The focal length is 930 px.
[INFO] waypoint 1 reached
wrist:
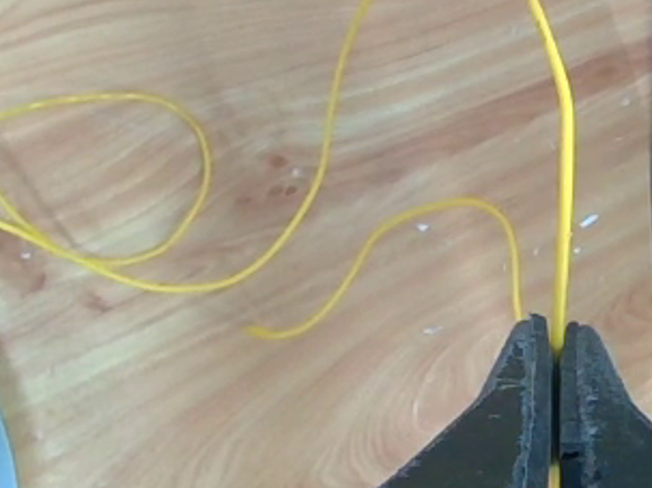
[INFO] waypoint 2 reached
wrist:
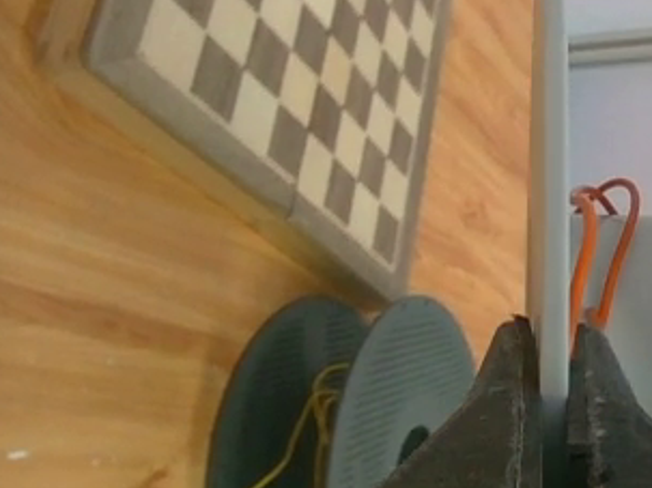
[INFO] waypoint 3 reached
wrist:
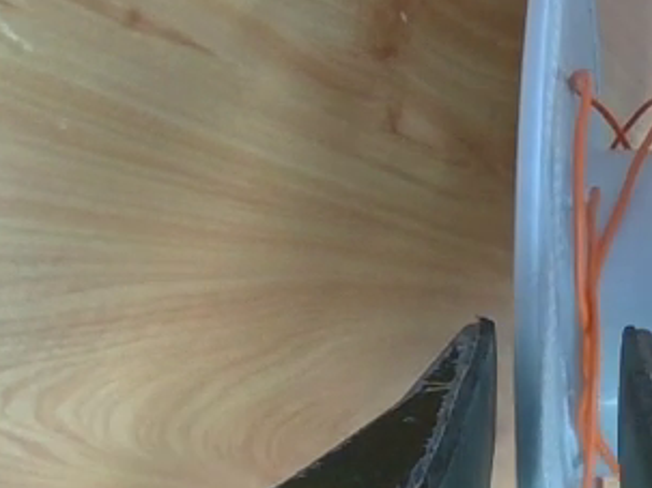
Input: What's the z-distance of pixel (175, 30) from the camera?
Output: 200 millimetres.
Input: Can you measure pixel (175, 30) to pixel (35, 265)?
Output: 54 millimetres.
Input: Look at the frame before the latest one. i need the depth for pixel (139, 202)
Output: 434 millimetres.
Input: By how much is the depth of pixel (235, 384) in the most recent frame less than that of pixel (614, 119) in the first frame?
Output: 125 millimetres.
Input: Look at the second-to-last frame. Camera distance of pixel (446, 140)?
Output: 727 millimetres.
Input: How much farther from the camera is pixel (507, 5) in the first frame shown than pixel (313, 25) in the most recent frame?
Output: 152 millimetres.
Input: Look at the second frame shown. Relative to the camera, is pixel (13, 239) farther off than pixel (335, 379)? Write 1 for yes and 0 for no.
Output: 0
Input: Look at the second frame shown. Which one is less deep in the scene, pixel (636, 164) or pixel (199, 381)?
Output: Pixel (199, 381).
